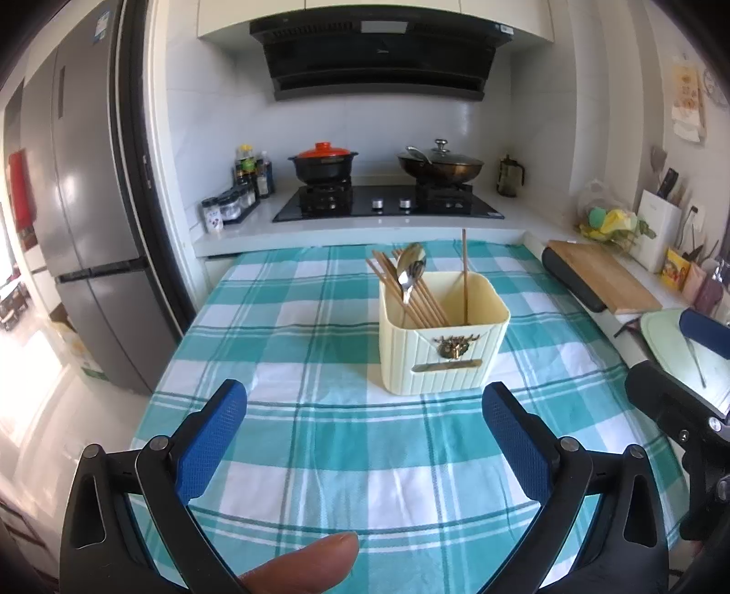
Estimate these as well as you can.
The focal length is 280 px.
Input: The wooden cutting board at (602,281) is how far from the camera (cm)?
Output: The wooden cutting board at (602,281) sits about 46.0 cm away.
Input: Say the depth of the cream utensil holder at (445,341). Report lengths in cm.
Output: Roughly 31.6 cm.
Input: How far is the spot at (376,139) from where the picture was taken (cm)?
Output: It's roughly 109.1 cm from the lens.
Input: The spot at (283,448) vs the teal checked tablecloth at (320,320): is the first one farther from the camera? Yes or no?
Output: No
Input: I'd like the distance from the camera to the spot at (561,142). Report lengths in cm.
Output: Its depth is about 69.9 cm.
